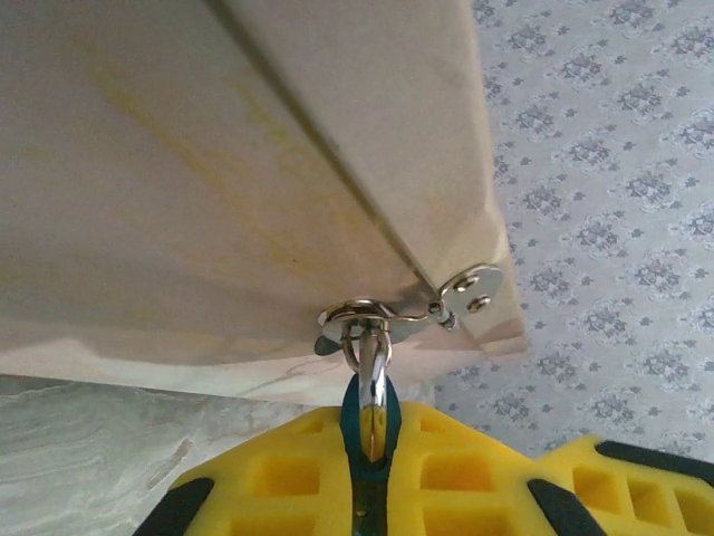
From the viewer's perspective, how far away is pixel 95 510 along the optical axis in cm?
14.1

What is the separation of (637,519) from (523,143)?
593mm

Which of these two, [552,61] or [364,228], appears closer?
[364,228]

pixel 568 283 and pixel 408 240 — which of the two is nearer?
pixel 408 240

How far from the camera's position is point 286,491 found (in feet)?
0.23

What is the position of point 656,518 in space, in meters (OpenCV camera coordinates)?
(0.070, 0.059, 0.103)

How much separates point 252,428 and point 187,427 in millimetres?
46

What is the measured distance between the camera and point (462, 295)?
0.09 meters

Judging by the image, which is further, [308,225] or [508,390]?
[508,390]

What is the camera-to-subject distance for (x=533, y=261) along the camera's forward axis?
2.019 feet

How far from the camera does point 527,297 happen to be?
0.62m

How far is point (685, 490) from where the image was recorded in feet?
0.35

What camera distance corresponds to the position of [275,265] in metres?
0.07

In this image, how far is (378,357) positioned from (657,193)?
62.5 cm

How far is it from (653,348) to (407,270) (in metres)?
0.62

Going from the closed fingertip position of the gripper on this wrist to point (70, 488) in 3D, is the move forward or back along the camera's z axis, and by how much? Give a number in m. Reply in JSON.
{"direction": "forward", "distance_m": 0.041}

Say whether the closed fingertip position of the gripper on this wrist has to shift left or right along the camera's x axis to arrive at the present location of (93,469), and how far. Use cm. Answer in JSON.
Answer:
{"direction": "left", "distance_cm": 8.9}

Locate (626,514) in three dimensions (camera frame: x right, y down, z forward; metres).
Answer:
(0.060, 0.056, 0.098)

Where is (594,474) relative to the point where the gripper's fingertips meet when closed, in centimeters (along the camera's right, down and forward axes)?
(5.5, 1.5, 1.2)

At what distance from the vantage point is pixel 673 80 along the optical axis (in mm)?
558

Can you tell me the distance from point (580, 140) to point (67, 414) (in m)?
0.64

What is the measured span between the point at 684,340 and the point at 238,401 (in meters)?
0.58

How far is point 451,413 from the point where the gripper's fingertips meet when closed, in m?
0.60

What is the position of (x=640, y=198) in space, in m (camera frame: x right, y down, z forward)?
(0.366, -0.093, 0.570)

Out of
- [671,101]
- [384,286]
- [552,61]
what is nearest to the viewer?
[384,286]

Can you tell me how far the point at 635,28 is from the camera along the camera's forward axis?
57.3 cm

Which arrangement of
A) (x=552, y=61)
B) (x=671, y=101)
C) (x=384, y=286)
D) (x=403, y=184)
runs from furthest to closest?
(x=552, y=61), (x=671, y=101), (x=384, y=286), (x=403, y=184)
